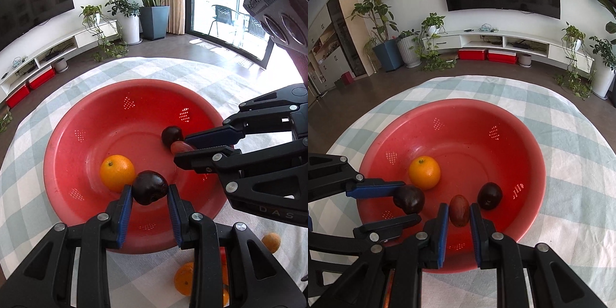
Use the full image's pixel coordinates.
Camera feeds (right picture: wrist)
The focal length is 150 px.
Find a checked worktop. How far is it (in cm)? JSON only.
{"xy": [580, 171], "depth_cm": 16.8}
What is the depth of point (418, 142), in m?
0.21
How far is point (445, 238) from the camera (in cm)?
8.6
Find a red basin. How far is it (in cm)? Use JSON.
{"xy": [531, 157], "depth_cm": 13.0}
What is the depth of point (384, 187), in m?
0.13
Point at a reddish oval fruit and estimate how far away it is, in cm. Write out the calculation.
Pixel: (459, 213)
Opposite edges: (459, 194), (459, 227)
Apparent size = 227 - 194 = 33 px
Real size ~ 2.8 cm
Depth = focal length * real size / apparent size = 150 * 2.8 / 33 = 12.7 cm
